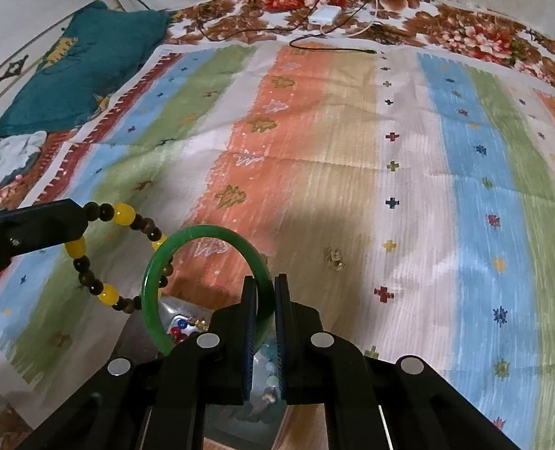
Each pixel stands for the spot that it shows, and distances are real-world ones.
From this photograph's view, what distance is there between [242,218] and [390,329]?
0.20 metres

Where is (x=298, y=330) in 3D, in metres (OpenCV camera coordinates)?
(0.007, 0.034, 0.089)

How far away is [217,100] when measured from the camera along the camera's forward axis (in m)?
0.48

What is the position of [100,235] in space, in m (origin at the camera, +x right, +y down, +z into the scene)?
(-0.240, 0.015, 0.338)

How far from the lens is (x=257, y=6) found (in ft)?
2.44

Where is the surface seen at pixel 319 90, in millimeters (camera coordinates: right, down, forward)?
(76, -237, 466)

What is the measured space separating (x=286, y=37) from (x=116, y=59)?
0.47m

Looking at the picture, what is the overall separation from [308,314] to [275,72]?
1.738 ft

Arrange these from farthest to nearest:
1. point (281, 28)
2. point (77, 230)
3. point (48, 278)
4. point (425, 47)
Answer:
1. point (281, 28)
2. point (425, 47)
3. point (48, 278)
4. point (77, 230)

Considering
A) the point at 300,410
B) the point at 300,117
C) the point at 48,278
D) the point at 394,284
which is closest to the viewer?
the point at 300,410

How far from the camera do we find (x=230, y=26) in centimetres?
70.7

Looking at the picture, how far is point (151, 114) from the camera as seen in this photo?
498mm

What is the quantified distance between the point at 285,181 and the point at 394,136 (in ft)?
0.57

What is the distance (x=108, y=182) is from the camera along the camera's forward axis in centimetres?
39.8

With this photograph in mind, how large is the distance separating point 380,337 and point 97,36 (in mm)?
1043

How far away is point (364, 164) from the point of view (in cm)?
35.3

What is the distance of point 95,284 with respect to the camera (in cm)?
12.2

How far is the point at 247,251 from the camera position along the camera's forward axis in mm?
127

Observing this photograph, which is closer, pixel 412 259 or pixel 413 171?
pixel 412 259

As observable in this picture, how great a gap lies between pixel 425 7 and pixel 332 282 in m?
0.88

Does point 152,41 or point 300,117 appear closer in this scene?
point 300,117

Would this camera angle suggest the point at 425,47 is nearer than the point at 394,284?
No

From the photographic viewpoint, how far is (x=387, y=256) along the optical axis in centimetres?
27.8
